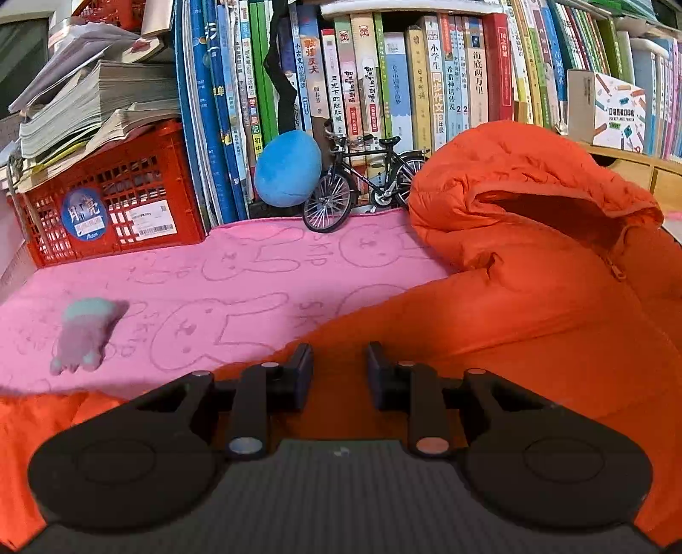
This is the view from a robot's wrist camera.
Taking depth into account, what's the distance between the spot at pixel x=110, y=315 and the spot at pixel x=339, y=116, in cm? No need to be exact.
=> around 29 cm
Taking depth into account, what's the distance between the spot at pixel x=411, y=72 and the spot at pixel x=256, y=29, in cm? No need to be exact.
=> around 17 cm
Taking depth into account, what's the distance between the spot at pixel x=98, y=155 and the spot at pixel x=471, y=64, in cm? No need to be exact.
=> around 42 cm
Is the spot at pixel x=256, y=29 nearer to the camera than the spot at pixel x=374, y=151, or the other way round?
=> the spot at pixel x=256, y=29
I want to know how far the spot at pixel x=110, y=315 is from the camera. Answer in cm. No need to be exact.
=> around 21 cm
